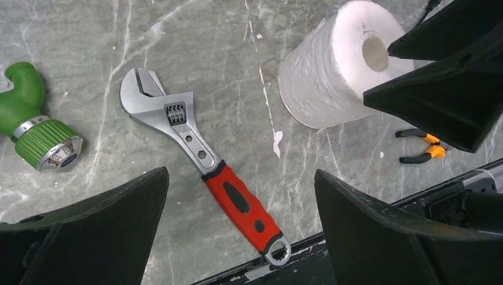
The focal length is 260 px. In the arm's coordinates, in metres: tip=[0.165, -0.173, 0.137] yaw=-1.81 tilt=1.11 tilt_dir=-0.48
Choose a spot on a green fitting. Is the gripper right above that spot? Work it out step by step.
Green fitting: at (35, 124)
Going straight down, the gripper lands at: (191, 178)
Offset right in the image ~ -0.126 m
Offset up in the image ~ 0.036 m
Image right, in the arm's axes = (cos(yaw), sin(yaw)) = (cos(-1.81), sin(-1.81)) = (-0.237, -0.972)
Image up, in the arm's axes = (-sin(yaw), cos(yaw)) = (0.972, -0.237)
Move = offset right * image right + offset up * image up = -0.126 * (-0.237, -0.972) + 0.036 * (0.972, -0.237) = (0.065, 0.114) m
Target = tip + move = (0.165, -0.173) + (0.065, 0.114) = (0.230, -0.059) m
Length of the move = sqrt(0.065**2 + 0.114**2) = 0.131 m
Lined up (within 0.02 m)? 0.131 >= 0.02, so no
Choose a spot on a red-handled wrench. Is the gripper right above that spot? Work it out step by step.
Red-handled wrench: at (201, 157)
Going straight down, the gripper lands at: (191, 178)
Offset right in the image ~ 0.009 m
Offset up in the image ~ 0.022 m
Image right, in the arm's axes = (cos(yaw), sin(yaw)) = (cos(-1.81), sin(-1.81)) = (-0.237, -0.972)
Image up, in the arm's axes = (-sin(yaw), cos(yaw)) = (0.972, -0.237)
Move = offset right * image right + offset up * image up = 0.009 * (-0.237, -0.972) + 0.022 * (0.972, -0.237) = (0.019, -0.014) m
Target = tip + move = (0.165, -0.173) + (0.019, -0.014) = (0.184, -0.187) m
Length of the move = sqrt(0.019**2 + (-0.014)**2) = 0.024 m
Lined up (within 0.02 m)? 0.024 >= 0.02, so no
